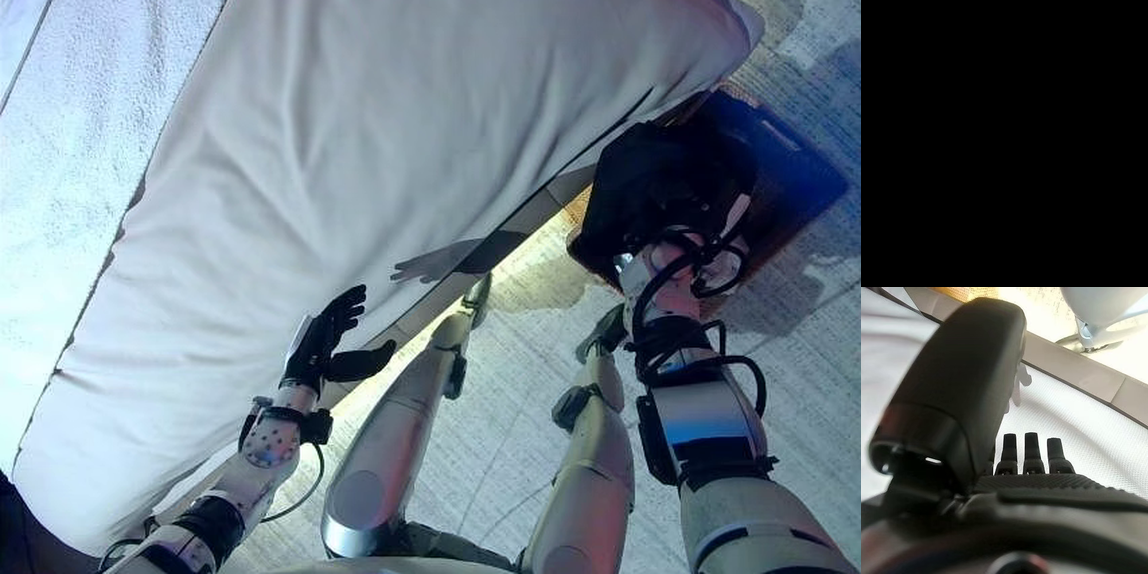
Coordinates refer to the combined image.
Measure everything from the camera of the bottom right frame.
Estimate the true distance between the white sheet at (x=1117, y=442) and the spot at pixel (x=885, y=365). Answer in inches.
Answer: Looks like 19.9in.
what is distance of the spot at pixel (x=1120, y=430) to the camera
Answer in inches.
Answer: 13.6in or so.
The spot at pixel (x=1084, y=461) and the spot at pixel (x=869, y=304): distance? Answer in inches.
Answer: I get 24.7in.
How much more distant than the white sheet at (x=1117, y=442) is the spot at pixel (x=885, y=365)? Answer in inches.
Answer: 2.4in more distance.
